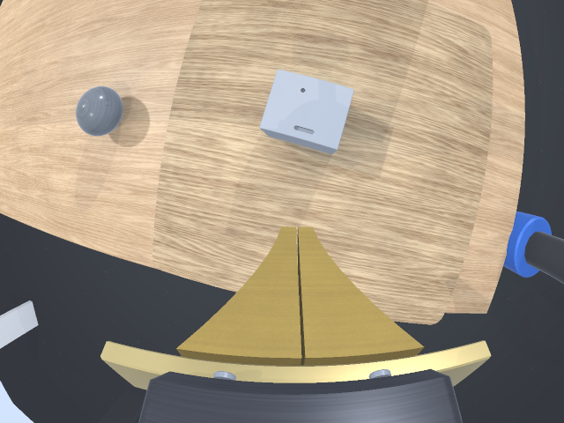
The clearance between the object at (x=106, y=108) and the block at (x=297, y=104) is 20 centimeters.
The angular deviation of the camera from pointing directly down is 10 degrees.
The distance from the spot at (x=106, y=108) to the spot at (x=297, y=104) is 23 centimeters.
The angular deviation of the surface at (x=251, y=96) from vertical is 90 degrees.
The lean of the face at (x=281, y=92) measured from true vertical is 90 degrees.
